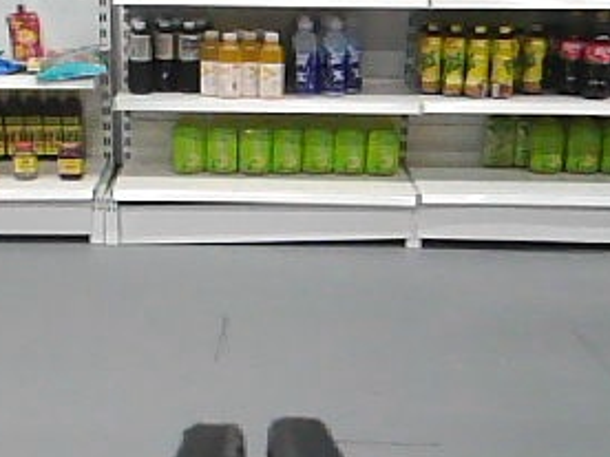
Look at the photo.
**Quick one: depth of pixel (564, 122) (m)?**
3.36 meters or so.

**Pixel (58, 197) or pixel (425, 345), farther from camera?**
pixel (58, 197)

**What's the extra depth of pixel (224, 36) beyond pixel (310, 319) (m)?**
It's 0.43 meters deeper.

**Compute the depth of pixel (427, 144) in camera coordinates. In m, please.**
About 3.45 meters from the camera.

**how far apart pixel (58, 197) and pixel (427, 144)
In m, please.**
Best guess: 1.16 meters.

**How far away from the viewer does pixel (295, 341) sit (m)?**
I'd estimate 2.54 meters.

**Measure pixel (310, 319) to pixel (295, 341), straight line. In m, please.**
About 0.14 meters apart.

